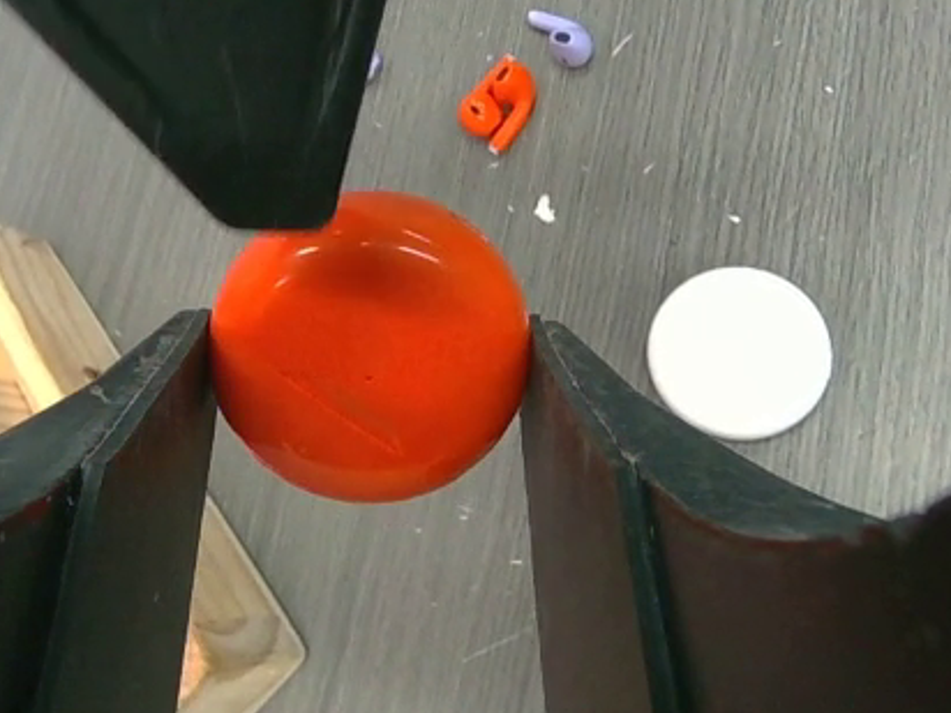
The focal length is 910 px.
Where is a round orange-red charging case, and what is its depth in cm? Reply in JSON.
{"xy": [370, 344], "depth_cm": 12.7}
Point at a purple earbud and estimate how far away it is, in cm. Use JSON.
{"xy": [559, 35], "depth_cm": 31.9}
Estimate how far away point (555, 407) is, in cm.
11.3
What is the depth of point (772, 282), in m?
0.257
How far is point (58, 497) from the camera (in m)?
0.076
